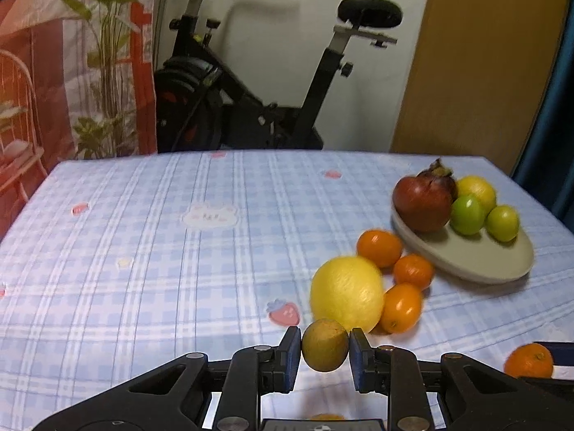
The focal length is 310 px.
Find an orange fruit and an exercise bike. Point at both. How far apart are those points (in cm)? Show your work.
Orange fruit: pixel (379, 246), depth ≈ 27.2 cm
Exercise bike: pixel (206, 109), depth ≈ 99.7 cm
Gap across the image ≈ 74.5 cm
Depth gap = 99.7 - 27.2 = 72.5 cm
Distance = √(gap across the image² + depth gap²) = √(74.5² + 72.5²) = 104.0 cm
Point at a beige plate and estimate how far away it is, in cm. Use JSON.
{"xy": [480, 259], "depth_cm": 32.2}
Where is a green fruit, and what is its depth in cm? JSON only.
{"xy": [468, 214], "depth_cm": 32.6}
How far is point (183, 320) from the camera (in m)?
0.220
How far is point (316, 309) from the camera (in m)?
0.209
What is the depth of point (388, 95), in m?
1.141
